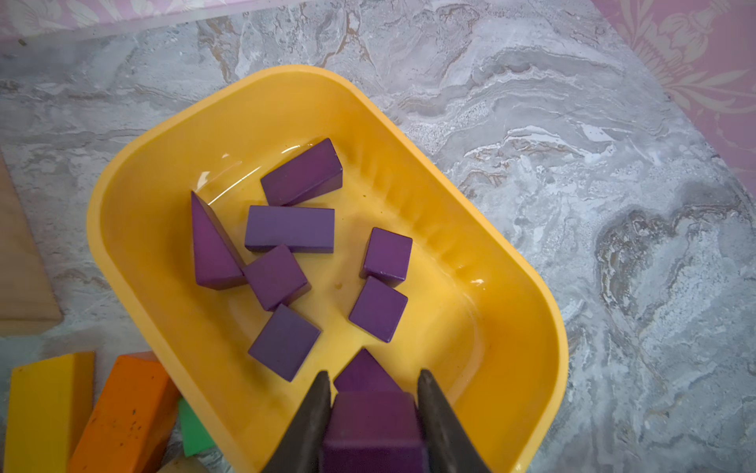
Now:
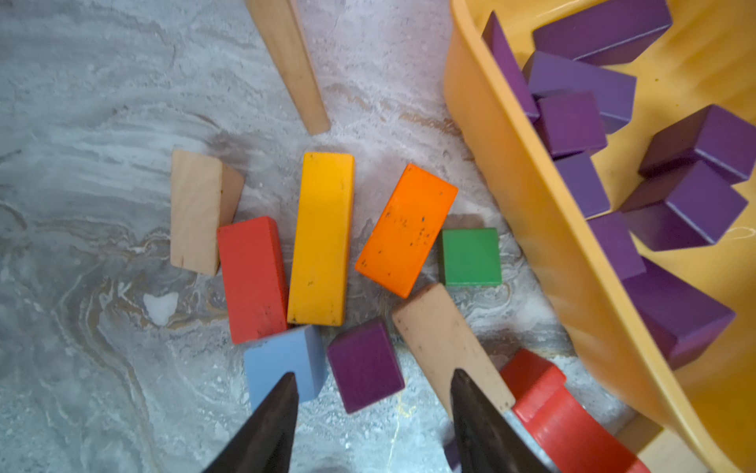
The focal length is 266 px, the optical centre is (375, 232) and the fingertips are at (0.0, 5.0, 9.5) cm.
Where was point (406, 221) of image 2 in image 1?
[114, 421]
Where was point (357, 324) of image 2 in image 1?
out of view
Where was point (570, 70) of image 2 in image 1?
[280, 216]
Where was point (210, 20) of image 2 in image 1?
out of view
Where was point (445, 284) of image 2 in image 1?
[183, 455]
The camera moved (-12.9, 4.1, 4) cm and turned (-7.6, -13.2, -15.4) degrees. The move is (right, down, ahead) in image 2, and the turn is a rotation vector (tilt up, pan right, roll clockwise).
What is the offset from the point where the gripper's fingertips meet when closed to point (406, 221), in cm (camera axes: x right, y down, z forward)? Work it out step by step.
Same point in image 1: (114, 421)
Lens distortion: small
With the camera's turn undone = (114, 421) rotated by (7.6, 13.2, 15.4) degrees = (198, 296)
Parallax in x = 198 - 406 = -208 px
Pixels from centre = 198 - 375 = -177 px
Depth = (focal length * move right - pixels from centre * move ahead) / parallax = (266 * (-12.9) - (-177) * 4) / (-208) = (-3431.4 - (-708)) / (-208) = -2723.4 / (-208) = 13.1 cm
Right of the camera = (x - centre x) * depth / focal length = (406 - 375) * 13.1 / 266 = 1.5 cm
Down from the camera = (y - centre y) * depth / focal length = (221 - 232) * 13.1 / 266 = -0.5 cm
Offset = (right, down, depth) - fingertips = (1.5, -0.5, 13.1) - (0.0, 5.0, 9.5) = (1.5, -5.5, 3.6) cm
Between the fingers? no
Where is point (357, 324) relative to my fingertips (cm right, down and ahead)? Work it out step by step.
Same point in image 1: out of view, so can't triangulate
Estimated depth ~ 15.3 cm
Right of the camera ~ -1.0 cm
Down from the camera ~ 5.0 cm
Offset = (right, down, depth) - fingertips = (-1.0, 5.0, 15.3) - (0.0, 5.0, 9.5) = (-1.0, 0.0, 5.8) cm
Between the fingers? no
